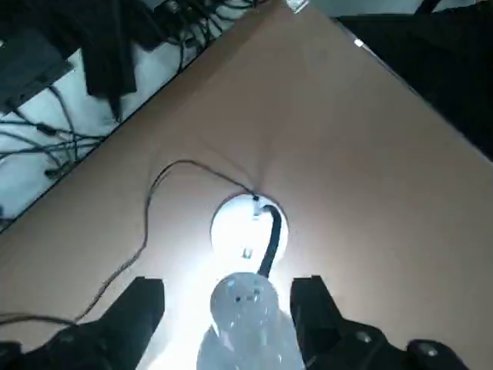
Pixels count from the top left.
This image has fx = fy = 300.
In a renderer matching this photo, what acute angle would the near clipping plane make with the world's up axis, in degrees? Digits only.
78
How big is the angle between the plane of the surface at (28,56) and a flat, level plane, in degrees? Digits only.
0
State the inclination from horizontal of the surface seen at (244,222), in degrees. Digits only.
1
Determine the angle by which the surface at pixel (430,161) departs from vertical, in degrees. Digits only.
90
